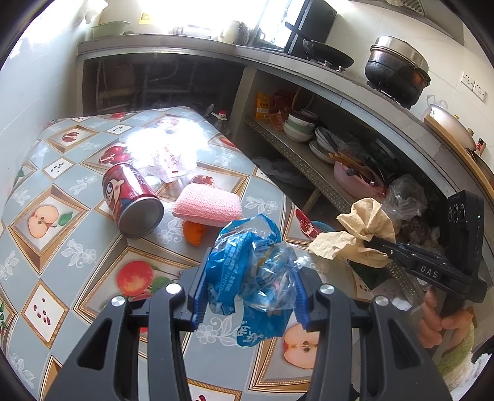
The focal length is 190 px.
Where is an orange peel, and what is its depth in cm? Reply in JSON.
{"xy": [194, 233], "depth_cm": 22.7}
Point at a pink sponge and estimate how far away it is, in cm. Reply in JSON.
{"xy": [205, 205], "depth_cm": 21.7}
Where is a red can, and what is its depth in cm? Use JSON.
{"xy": [133, 200], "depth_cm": 17.9}
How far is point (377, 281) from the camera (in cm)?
73.9
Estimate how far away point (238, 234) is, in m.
0.105
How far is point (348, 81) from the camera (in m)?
0.452
